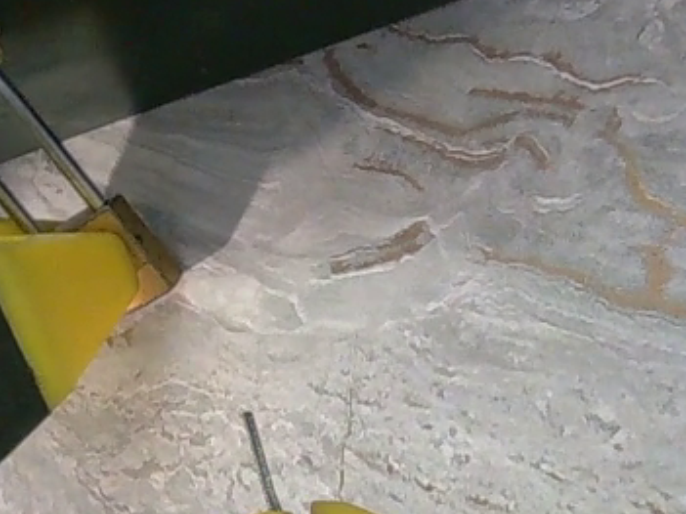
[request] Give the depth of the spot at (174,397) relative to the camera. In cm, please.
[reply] The depth is 18.3 cm.
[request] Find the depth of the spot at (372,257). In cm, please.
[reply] The spot at (372,257) sits about 15.8 cm away.
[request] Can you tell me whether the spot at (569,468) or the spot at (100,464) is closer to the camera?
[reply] Closer: the spot at (569,468)
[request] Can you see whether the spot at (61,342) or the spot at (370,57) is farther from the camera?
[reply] The farther one is the spot at (370,57).
